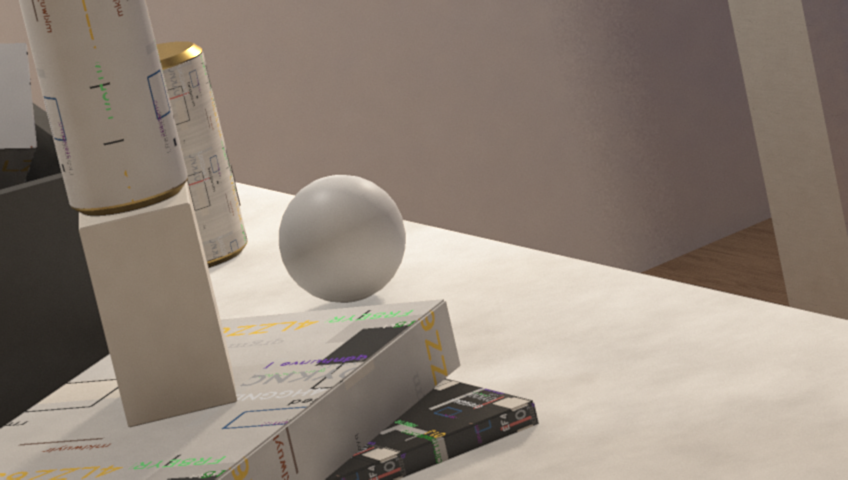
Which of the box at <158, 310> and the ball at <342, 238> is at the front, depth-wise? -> the box
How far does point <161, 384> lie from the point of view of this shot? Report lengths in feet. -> ~5.1 feet
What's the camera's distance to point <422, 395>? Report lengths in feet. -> ~5.3 feet
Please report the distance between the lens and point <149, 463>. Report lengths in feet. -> ~4.9 feet
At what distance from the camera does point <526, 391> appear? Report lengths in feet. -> ~5.3 feet
